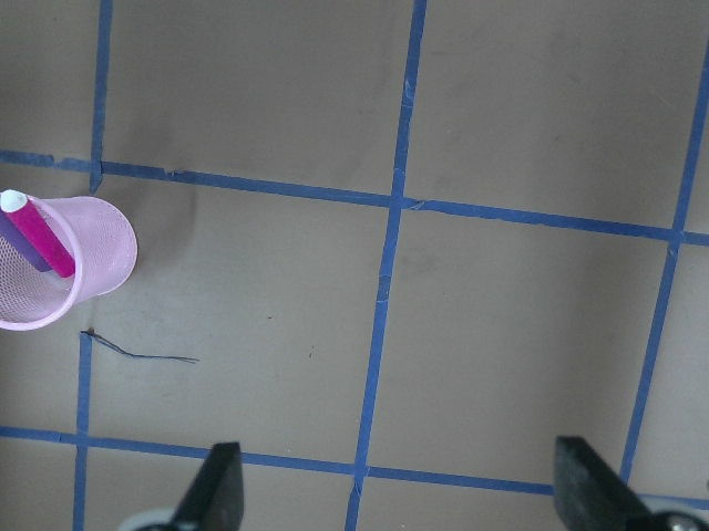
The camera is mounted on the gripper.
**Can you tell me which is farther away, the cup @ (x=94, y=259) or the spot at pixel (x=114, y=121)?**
The spot at pixel (x=114, y=121) is more distant.

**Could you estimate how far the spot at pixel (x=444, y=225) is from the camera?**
About 0.433 metres from the camera.

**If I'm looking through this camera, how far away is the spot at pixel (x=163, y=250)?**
Its depth is about 0.433 metres.

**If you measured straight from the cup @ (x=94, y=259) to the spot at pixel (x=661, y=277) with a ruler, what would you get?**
Roughly 0.450 metres in a straight line.

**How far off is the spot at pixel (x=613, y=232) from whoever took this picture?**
Around 0.436 metres.

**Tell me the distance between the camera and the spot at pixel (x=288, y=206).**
0.429 metres from the camera.

